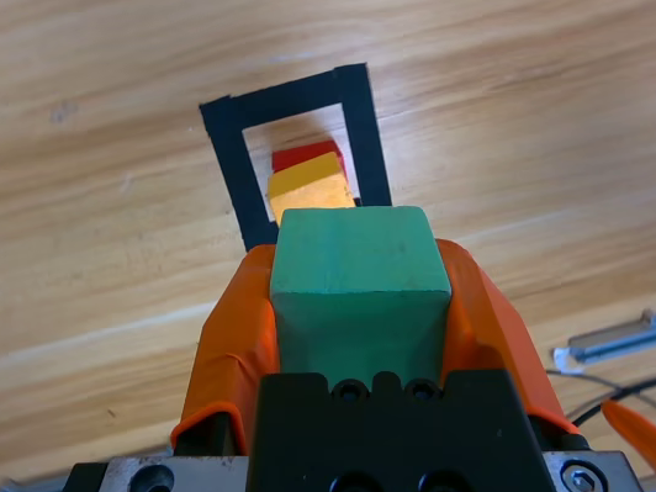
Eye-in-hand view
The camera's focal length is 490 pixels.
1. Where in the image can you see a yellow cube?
[310, 188]
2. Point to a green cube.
[358, 273]
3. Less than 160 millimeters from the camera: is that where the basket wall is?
I can't see the basket wall here.
